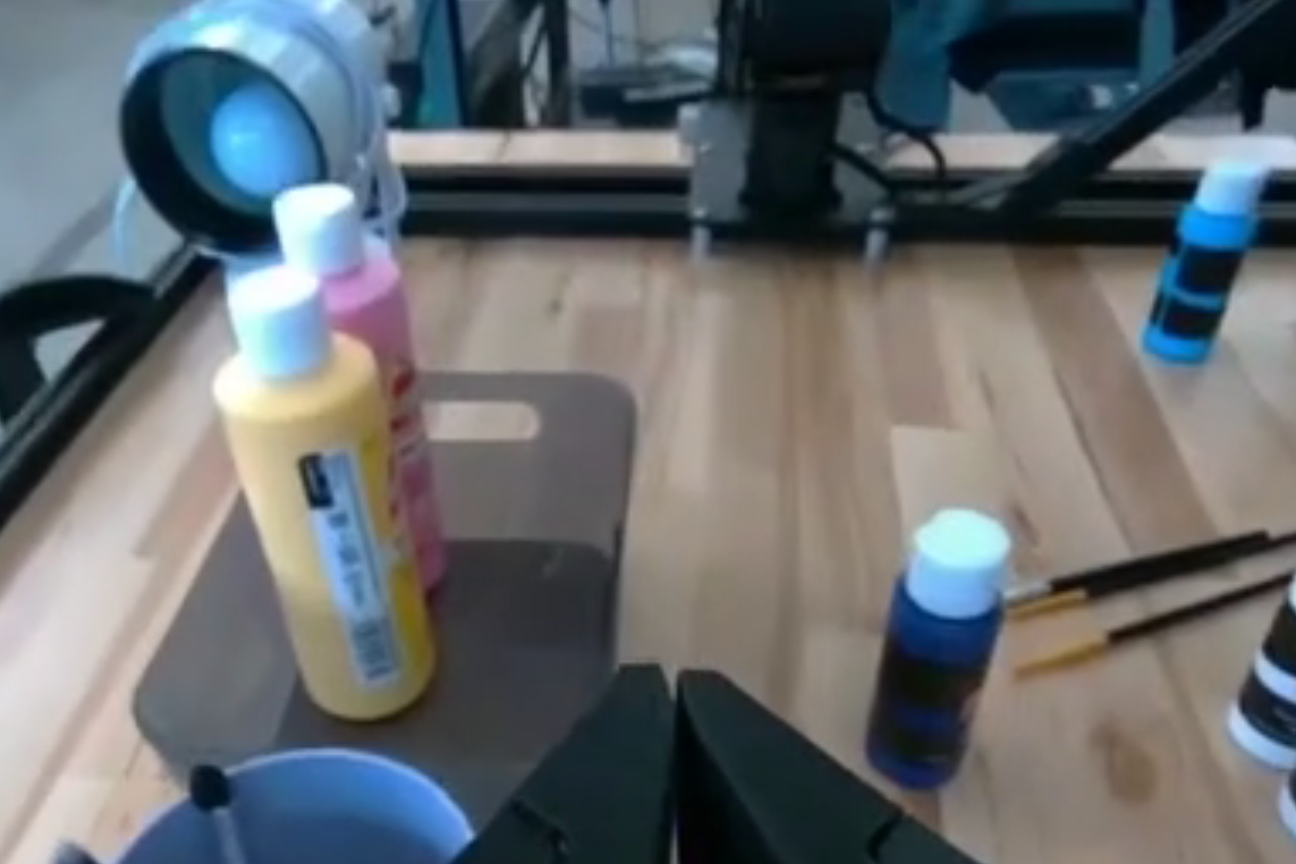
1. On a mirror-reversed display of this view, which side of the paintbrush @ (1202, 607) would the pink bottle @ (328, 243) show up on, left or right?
Right
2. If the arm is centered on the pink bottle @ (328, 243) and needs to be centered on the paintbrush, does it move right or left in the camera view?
Right
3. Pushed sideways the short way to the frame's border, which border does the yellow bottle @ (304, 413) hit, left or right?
Left
